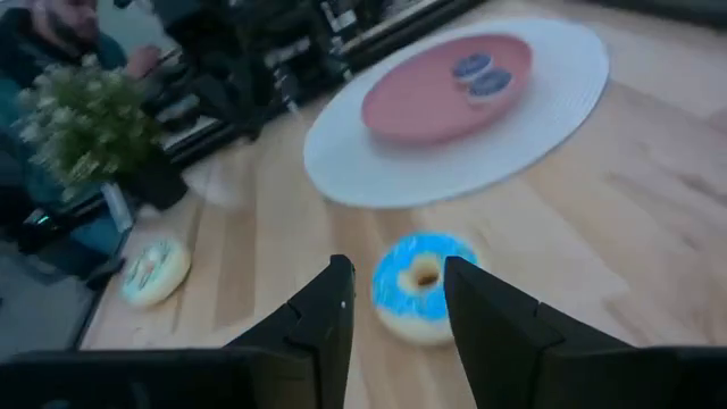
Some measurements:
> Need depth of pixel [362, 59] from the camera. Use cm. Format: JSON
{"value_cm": 61.9}
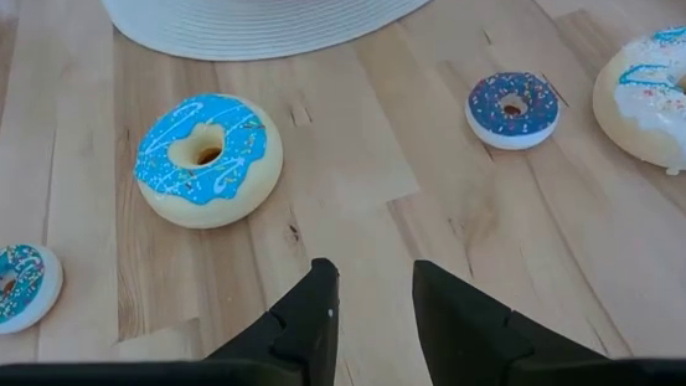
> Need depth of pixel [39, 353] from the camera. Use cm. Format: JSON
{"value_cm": 20.1}
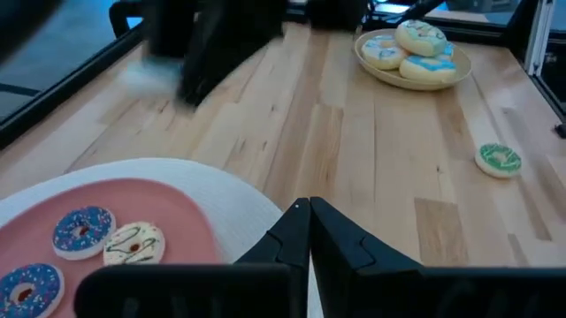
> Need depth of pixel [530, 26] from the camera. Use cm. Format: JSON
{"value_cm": 54.2}
